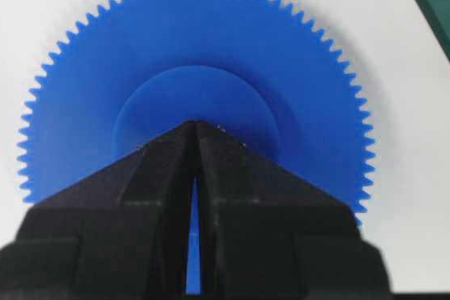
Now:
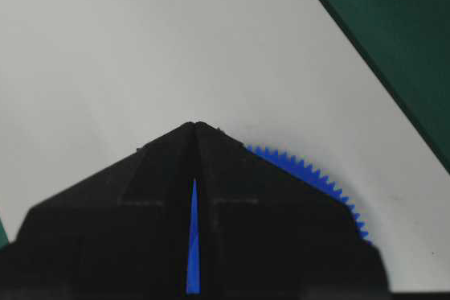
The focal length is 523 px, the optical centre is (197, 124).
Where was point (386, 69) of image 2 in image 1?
out of view
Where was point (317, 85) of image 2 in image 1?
[382, 104]
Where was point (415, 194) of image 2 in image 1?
out of view
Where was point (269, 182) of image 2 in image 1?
on the gripper
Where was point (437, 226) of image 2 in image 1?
out of view
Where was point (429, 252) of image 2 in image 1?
out of view
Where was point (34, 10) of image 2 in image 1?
out of view
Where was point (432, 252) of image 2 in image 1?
out of view
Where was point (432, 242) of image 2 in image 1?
out of view
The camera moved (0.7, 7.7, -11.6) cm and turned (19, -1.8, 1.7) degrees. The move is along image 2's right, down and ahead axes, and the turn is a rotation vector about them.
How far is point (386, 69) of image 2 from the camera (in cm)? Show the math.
Same point in image 1: out of view, so can't triangulate
Estimated depth ≈ 31.6 cm
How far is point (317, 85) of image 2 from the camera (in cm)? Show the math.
Same point in image 1: (382, 104)
Lens distortion: small
Corrected for the turn = (382, 104) rotated by (-19, 1.8, -1.7) degrees = (411, 277)
Parallax in y = 277 − 85 = 192 px
Pixels from centre = 277 − 124 = 153 px
Depth = (focal length × move down − pixels from centre × move ahead) ÷ parallax = (523 × 7.7 − 153 × (-11.6)) ÷ 192 = (4027.1 − (-1774.8)) ÷ 192 = 5801.9 ÷ 192 = 30.2 cm
